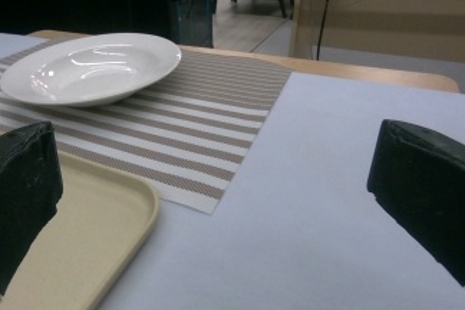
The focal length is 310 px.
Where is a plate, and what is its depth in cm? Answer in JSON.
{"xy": [92, 66], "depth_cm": 43.4}
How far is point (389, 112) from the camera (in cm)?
31.2
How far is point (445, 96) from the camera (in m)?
0.331
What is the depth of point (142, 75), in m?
0.396
